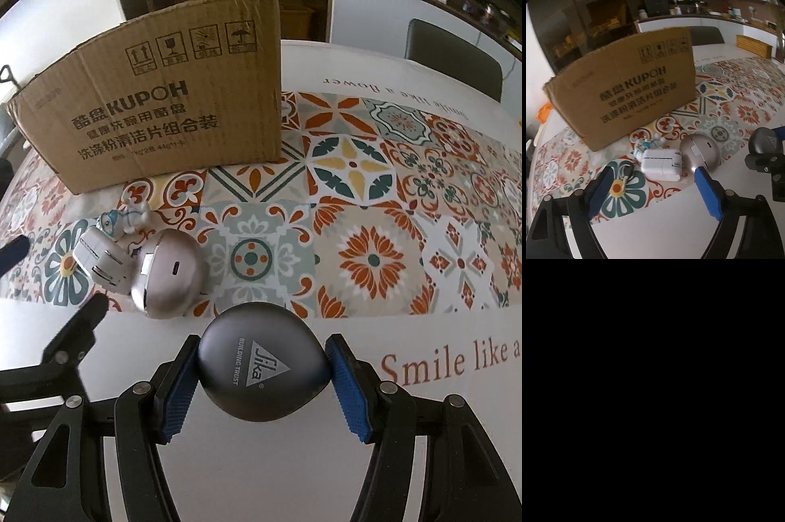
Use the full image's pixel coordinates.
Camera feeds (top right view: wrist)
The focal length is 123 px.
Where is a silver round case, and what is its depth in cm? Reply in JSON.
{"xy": [701, 154], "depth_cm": 13.7}
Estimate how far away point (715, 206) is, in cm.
6.2
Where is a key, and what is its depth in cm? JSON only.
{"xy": [627, 175], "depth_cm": 16.8}
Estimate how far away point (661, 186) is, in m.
0.15
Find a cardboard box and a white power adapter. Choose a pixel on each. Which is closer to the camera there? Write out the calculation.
Cardboard box: pixel (625, 89), depth ≈ 15.8 cm
White power adapter: pixel (662, 164), depth ≈ 12.6 cm
Compare the depths: 12.6 < 15.8
Answer: white power adapter
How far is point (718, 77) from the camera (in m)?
0.29
